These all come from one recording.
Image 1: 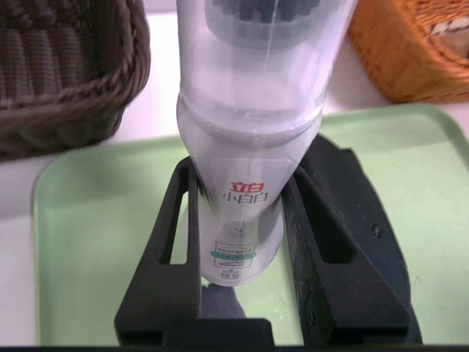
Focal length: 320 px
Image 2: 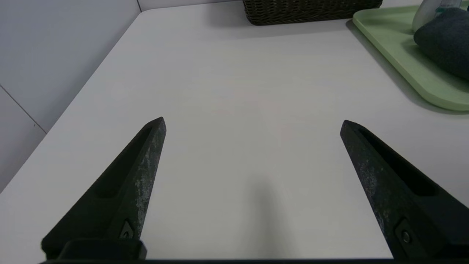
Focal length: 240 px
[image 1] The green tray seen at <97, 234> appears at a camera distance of 22.3 cm.
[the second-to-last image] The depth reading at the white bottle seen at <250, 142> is 11.7 cm.
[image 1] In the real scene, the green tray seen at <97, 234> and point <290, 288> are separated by 14.6 cm, point to point.
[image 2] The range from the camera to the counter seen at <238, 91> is 30.0 cm.
